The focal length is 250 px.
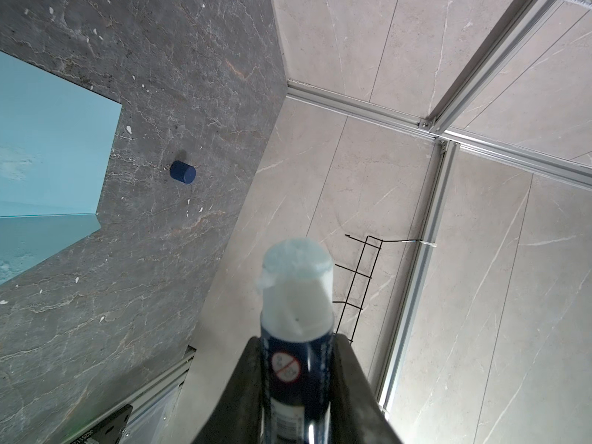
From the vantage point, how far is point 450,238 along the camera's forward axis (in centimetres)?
63.7

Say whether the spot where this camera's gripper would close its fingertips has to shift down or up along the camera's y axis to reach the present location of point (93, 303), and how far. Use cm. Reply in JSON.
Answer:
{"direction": "down", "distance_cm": 4.5}

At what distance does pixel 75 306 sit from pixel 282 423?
1.073ft

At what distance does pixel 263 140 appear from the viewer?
0.63m

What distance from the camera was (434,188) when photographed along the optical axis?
2.116ft

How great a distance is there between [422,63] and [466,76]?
0.298 ft

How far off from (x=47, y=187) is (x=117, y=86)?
10.7 cm

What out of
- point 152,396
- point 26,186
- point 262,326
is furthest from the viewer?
point 152,396

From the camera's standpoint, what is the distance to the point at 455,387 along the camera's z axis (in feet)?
1.93

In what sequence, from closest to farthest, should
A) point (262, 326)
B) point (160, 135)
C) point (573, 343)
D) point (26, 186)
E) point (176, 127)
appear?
1. point (262, 326)
2. point (26, 186)
3. point (160, 135)
4. point (176, 127)
5. point (573, 343)

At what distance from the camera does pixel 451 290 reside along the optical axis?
619mm

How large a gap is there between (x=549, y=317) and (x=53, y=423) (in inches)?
36.53

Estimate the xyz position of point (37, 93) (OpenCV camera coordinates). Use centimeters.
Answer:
(-19.5, -9.1, 18.5)

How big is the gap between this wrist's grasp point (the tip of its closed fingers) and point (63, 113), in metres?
0.26

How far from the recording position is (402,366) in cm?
59.0

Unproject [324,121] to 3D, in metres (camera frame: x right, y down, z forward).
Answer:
(0.084, -0.280, 0.721)

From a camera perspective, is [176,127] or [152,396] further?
[152,396]

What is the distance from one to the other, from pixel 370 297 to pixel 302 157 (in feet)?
1.32

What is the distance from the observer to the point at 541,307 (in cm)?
59.1

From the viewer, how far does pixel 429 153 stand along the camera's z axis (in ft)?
2.20

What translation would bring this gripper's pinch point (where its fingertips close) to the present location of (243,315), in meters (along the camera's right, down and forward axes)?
(-0.138, 0.182, 0.572)

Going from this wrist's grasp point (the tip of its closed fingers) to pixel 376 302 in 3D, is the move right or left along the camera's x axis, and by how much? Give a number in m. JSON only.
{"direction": "right", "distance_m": 0.204}

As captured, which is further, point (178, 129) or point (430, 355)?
point (430, 355)

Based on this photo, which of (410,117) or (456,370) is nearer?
(456,370)

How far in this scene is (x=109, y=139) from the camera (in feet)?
0.82

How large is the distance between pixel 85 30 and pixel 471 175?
31.13 inches

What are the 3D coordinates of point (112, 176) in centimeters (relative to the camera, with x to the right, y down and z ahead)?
(-19.9, -4.7, 26.9)
